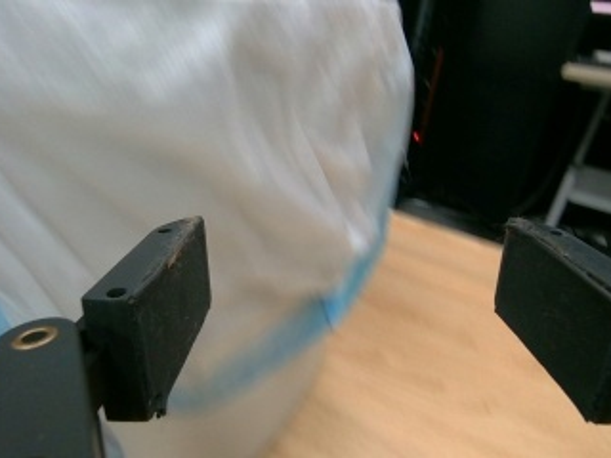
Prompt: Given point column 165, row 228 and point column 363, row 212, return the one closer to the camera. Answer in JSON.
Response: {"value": "point column 165, row 228"}

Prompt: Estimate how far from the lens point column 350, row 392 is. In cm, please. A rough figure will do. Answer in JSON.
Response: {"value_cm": 29}

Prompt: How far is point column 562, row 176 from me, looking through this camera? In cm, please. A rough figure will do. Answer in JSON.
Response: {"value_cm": 159}

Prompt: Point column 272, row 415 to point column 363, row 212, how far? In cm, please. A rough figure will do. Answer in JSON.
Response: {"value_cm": 13}

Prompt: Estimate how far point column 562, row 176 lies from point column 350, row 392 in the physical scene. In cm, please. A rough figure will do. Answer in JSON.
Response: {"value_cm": 166}

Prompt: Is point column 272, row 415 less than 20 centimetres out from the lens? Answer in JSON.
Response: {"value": false}

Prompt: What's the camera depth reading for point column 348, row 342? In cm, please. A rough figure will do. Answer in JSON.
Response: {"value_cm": 33}

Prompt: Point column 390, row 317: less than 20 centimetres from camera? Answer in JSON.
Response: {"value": false}

